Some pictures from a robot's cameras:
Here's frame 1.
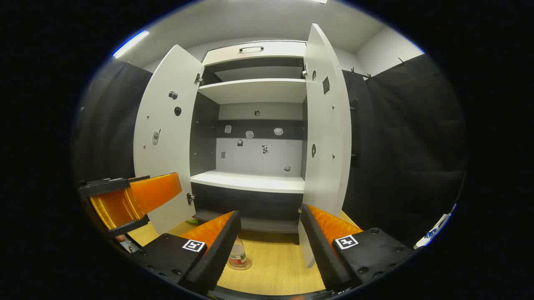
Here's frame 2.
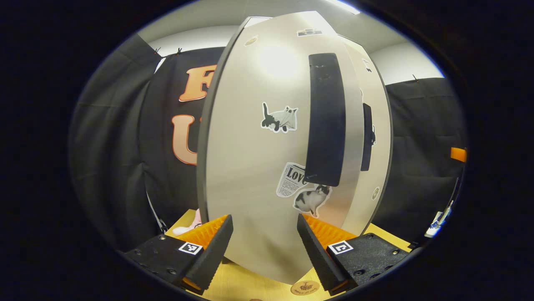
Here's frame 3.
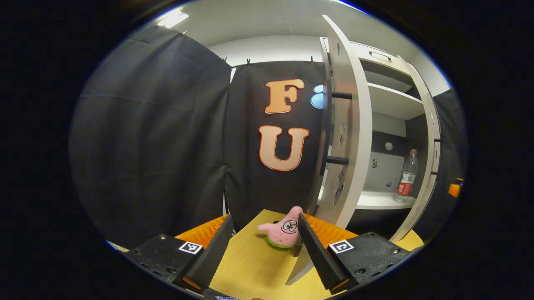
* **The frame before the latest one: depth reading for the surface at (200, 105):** 60.5 cm
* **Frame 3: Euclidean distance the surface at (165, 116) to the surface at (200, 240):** 61.3 cm
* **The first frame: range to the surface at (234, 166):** 82.2 cm
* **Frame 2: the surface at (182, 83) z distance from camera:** 58.5 cm
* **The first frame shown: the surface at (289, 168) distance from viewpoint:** 79.5 cm
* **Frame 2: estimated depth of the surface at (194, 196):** 64.3 cm
